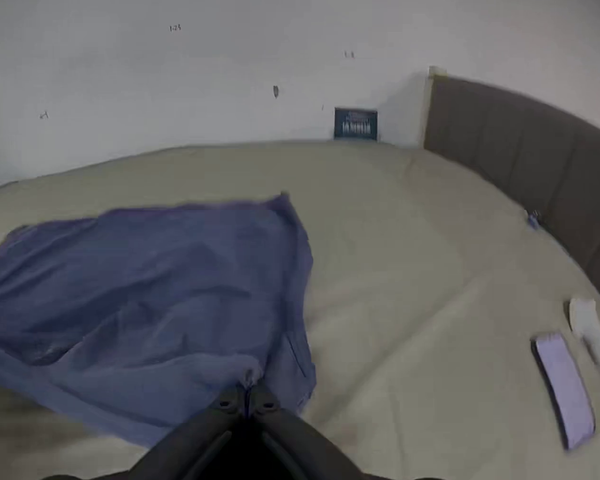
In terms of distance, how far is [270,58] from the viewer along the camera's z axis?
32.97 inches

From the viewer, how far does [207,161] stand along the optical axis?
66.9cm

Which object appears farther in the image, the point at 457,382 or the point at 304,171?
the point at 304,171

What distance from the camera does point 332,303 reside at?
282 millimetres

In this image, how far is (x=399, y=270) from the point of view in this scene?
329 millimetres

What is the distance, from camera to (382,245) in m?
0.37

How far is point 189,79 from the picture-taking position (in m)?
0.82

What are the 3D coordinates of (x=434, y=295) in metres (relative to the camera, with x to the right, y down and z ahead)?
(0.163, 0.061, 0.297)

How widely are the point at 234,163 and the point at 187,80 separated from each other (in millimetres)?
494

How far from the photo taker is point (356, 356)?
0.23 meters

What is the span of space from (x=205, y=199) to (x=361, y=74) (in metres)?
0.82

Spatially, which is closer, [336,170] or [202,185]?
[202,185]

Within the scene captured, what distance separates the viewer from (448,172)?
634 mm

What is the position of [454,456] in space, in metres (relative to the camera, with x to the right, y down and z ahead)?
(0.141, 0.170, 0.156)

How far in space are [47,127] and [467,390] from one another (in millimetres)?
1477

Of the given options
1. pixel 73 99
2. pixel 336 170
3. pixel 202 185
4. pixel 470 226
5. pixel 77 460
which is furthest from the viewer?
pixel 73 99

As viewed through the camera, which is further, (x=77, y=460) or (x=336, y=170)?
(x=336, y=170)

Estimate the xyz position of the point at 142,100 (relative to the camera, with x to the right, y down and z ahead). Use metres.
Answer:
(-0.558, -0.547, 0.819)

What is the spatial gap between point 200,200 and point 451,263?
0.43 meters

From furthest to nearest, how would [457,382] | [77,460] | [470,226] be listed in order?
[470,226], [457,382], [77,460]

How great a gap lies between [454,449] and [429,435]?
0.03 metres

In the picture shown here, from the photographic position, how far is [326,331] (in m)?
0.25

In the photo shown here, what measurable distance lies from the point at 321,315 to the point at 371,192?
0.31 meters
